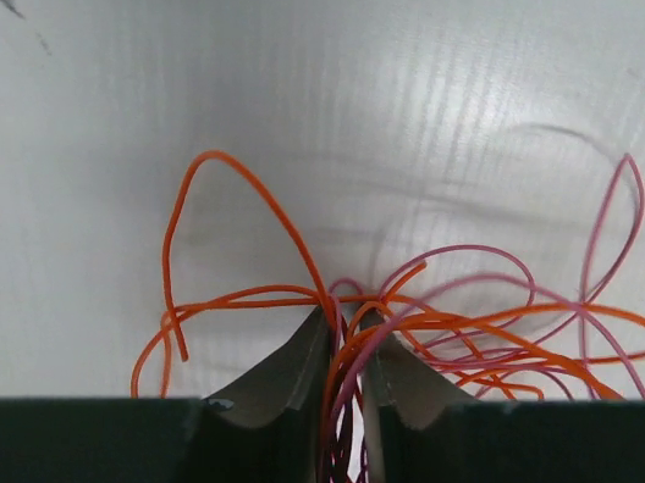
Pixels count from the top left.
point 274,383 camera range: 8.4 cm.
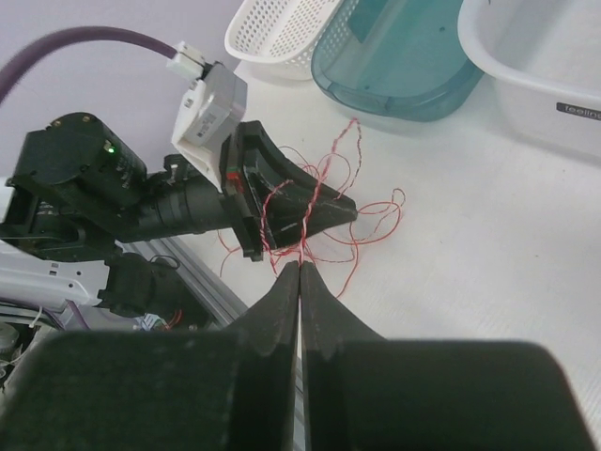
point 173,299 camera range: 59.5 cm.
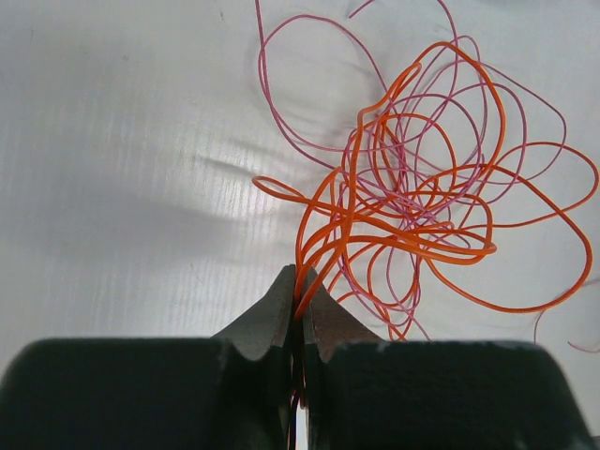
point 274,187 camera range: 20.0 cm.
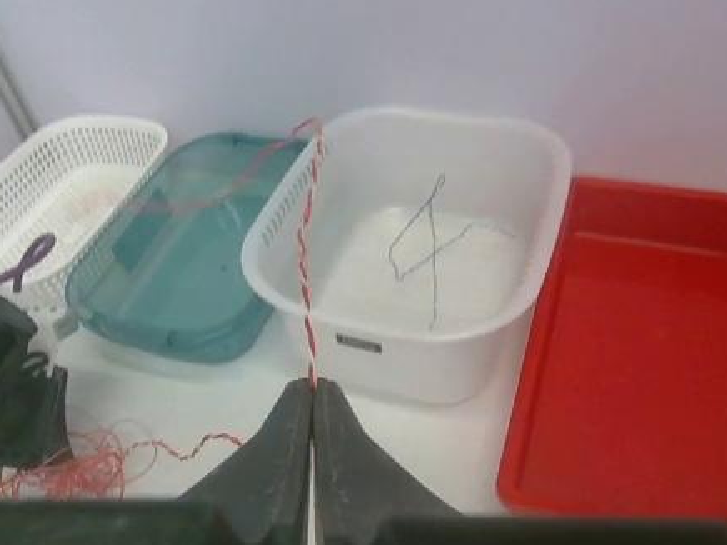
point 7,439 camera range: 53.9 cm.
